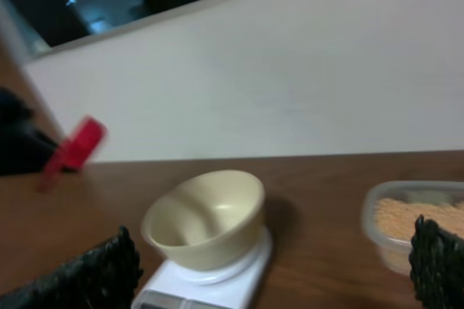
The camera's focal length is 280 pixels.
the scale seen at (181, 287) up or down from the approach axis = down
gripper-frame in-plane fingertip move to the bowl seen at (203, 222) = left: 10.5 centimetres, down: 21.5 centimetres
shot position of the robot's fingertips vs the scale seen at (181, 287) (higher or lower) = higher
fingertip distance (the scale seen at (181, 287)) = 32.7 centimetres
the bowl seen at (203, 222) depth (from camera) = 44.5 centimetres
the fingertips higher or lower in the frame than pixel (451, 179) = lower
